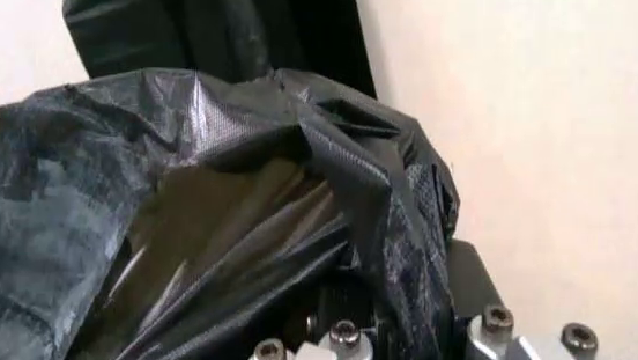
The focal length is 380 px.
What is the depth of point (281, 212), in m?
0.12
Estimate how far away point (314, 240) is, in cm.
11.2
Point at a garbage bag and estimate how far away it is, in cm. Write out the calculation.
Pixel: (234, 19)
Opposite edges: (67, 26), (360, 26)
Size in pixels = 360 - 67 = 293 px
Real size ~ 26.8 cm
Distance = focal length * real size / size in pixels = 380 * 26.8 / 293 = 34.8 cm
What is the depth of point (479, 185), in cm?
42.4
